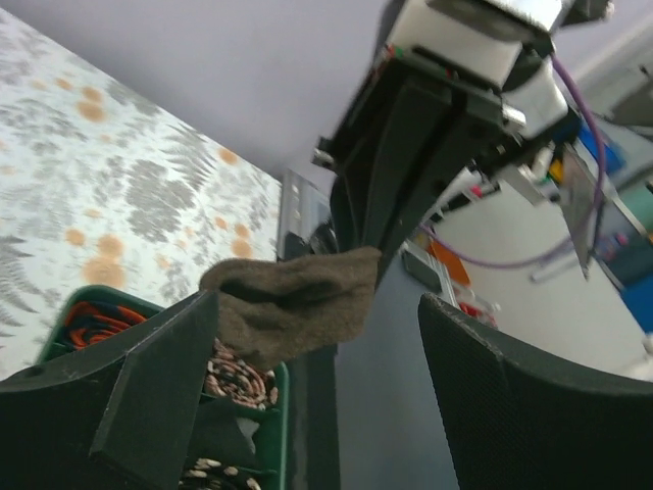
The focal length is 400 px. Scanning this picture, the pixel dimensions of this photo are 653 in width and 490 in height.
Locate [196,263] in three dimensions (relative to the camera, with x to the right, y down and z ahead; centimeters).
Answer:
(-17.2, 2.1, 56.4)

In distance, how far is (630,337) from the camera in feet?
6.32

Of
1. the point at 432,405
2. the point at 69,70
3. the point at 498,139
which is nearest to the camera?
the point at 498,139

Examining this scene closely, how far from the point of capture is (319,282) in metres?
0.18

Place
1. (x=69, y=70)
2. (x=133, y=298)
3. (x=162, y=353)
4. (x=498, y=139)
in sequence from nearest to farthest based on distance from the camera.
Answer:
(x=162, y=353) < (x=498, y=139) < (x=133, y=298) < (x=69, y=70)

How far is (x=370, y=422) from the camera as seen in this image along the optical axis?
619 mm

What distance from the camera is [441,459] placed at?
2.222 ft

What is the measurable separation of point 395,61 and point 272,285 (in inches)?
4.42

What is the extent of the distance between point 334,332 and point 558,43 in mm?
761

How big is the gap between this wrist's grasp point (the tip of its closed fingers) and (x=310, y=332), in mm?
42

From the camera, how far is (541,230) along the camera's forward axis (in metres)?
2.44

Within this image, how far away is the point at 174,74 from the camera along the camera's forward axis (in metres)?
0.70

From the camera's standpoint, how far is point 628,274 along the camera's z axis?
6.749 ft

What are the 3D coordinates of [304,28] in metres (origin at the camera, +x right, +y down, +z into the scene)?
(-0.023, -0.363, 0.654)

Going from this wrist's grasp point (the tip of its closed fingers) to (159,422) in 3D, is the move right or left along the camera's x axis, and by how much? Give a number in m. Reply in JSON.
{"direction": "left", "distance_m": 0.037}

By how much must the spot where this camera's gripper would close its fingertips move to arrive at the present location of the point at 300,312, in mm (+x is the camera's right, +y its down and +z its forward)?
(-7, 11, 35)

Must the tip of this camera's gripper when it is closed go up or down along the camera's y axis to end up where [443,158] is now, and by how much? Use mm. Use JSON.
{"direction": "up", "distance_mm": 61}

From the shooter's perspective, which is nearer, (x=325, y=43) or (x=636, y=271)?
(x=325, y=43)

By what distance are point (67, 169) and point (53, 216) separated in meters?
0.08

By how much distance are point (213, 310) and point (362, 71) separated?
0.67 metres

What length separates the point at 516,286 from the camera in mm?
2458

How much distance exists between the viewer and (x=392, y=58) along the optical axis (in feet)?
0.58

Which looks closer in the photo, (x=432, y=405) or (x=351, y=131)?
(x=351, y=131)

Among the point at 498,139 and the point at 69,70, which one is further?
the point at 69,70

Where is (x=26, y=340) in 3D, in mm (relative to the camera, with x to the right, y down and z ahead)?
(-278, 87, 376)

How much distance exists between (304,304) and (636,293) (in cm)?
242.5

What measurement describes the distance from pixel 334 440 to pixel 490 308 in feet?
5.45
